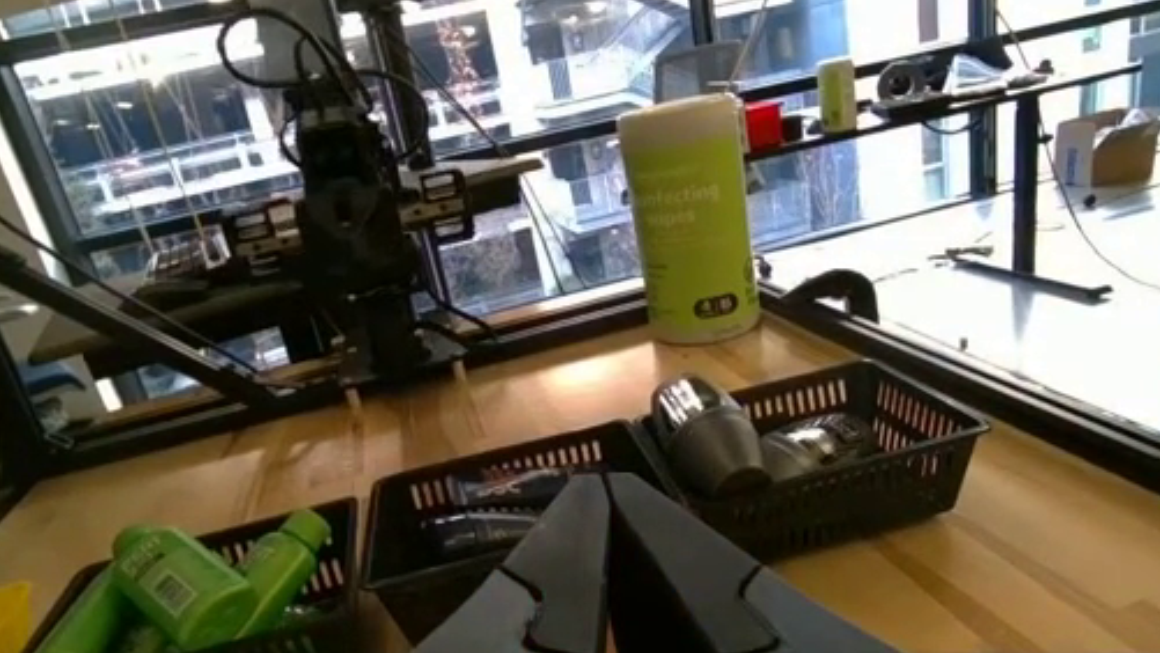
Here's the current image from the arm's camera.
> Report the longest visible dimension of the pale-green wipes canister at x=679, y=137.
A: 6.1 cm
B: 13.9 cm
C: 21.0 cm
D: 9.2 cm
C: 21.0 cm
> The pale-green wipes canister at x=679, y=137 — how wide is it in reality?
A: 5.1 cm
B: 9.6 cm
B: 9.6 cm
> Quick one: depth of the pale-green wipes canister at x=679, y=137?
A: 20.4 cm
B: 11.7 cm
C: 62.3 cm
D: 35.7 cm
C: 62.3 cm
